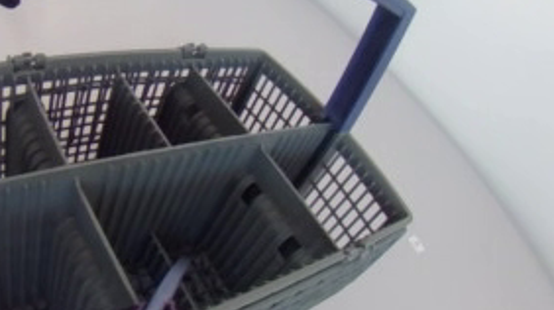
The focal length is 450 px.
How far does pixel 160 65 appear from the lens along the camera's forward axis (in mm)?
252

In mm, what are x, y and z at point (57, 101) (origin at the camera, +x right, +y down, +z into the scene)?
(-115, -31, 218)

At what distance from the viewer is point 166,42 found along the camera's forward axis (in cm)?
49.2

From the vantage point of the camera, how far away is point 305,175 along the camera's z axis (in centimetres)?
27.6

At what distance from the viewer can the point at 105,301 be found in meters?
0.154

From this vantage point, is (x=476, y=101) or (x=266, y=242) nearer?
(x=266, y=242)

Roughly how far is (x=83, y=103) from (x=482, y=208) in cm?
52.5

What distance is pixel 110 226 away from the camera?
0.197 meters

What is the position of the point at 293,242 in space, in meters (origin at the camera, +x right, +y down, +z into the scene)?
(0.009, 0.044, 0.224)

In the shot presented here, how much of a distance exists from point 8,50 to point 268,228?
1.045 ft

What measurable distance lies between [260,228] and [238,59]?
117 mm

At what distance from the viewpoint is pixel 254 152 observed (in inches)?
9.10

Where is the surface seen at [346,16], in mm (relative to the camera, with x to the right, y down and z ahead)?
(141, -259, 815)

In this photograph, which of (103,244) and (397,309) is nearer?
(103,244)

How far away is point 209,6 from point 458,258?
46.5 centimetres

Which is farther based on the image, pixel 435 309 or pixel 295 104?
pixel 435 309

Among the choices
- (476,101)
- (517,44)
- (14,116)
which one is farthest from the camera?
(476,101)

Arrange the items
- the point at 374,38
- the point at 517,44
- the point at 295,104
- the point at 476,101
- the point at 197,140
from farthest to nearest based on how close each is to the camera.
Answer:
1. the point at 476,101
2. the point at 517,44
3. the point at 295,104
4. the point at 197,140
5. the point at 374,38

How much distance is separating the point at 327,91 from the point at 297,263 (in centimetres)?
38.5

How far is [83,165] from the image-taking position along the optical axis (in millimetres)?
162

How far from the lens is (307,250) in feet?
0.707

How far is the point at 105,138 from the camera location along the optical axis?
9.70 inches

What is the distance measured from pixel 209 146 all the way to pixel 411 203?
0.335 meters
